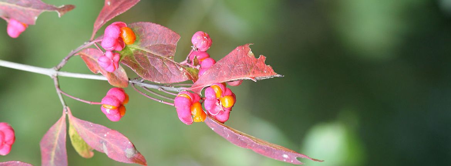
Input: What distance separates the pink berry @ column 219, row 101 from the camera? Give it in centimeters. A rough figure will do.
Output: 21 cm
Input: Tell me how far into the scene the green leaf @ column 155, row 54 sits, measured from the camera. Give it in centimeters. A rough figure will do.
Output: 22 cm
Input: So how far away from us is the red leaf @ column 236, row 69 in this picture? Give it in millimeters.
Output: 205 mm
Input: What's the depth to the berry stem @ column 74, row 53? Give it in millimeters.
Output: 227 mm
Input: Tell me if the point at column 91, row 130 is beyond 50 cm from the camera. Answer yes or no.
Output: no
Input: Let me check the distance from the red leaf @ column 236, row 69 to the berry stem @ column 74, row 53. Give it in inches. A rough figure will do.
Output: 3 in
